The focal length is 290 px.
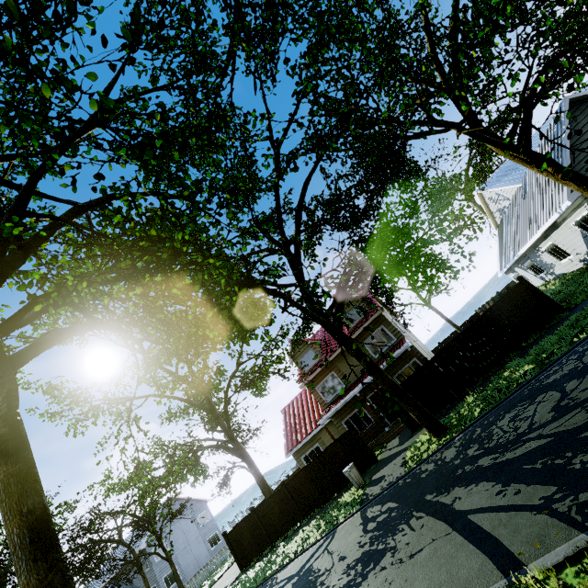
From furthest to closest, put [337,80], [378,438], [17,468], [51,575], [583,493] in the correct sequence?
[378,438] > [337,80] > [17,468] > [51,575] > [583,493]

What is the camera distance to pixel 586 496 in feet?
12.9

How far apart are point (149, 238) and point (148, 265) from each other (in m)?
1.08

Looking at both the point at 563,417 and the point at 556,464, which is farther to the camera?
the point at 563,417

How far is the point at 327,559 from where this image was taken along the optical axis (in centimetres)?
903

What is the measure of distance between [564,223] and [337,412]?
57.0 feet

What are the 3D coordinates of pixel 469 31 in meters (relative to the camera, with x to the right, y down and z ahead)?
(4.05, -6.03, 6.76)

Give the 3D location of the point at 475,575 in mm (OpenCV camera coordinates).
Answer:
(2592, 4022, 4199)

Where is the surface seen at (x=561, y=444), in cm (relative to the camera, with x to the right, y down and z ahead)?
(480, 269, 527)

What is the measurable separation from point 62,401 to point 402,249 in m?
23.4

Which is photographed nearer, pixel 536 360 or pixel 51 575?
pixel 51 575

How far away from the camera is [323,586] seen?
7.59 m

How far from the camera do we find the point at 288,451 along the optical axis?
23.2m

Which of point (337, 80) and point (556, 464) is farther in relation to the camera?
point (337, 80)

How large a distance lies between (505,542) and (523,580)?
0.86 m

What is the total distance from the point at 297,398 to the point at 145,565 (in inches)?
1120

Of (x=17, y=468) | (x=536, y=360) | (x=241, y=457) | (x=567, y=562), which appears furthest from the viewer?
(x=241, y=457)

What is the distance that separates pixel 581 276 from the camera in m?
15.2

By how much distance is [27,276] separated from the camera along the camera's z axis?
5.75 metres

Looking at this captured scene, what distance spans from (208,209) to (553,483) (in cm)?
849

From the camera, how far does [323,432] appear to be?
887 inches

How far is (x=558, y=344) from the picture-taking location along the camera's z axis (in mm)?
10031

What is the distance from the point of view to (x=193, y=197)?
6.01 meters
